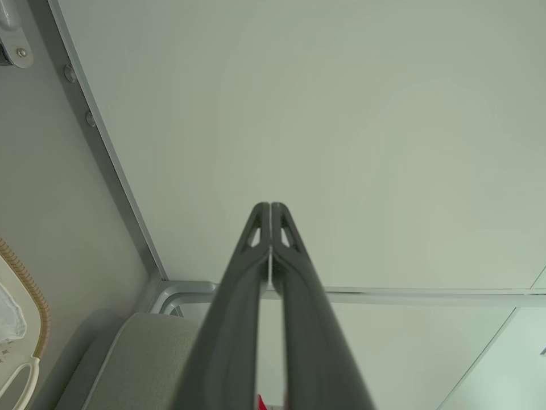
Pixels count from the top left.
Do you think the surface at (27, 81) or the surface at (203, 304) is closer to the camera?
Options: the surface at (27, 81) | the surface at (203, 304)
the surface at (27, 81)
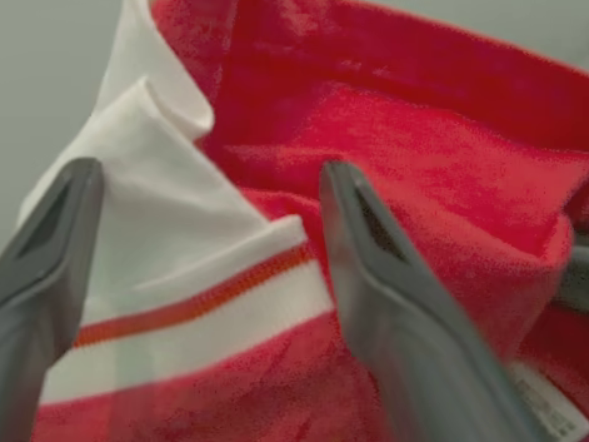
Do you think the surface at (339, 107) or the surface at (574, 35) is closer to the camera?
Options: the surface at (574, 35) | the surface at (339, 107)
the surface at (339, 107)
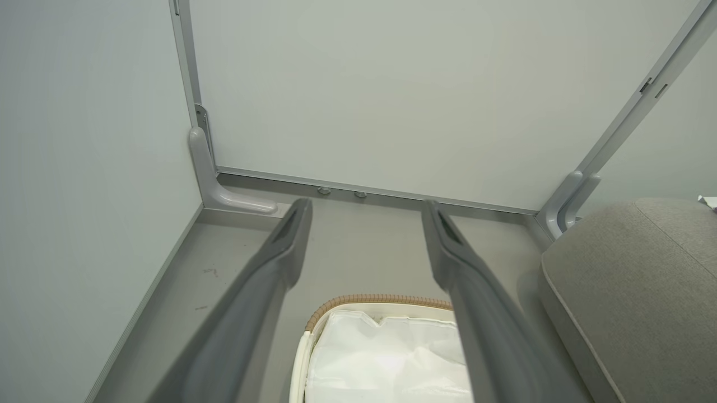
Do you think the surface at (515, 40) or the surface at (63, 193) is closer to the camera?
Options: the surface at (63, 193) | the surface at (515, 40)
the surface at (63, 193)
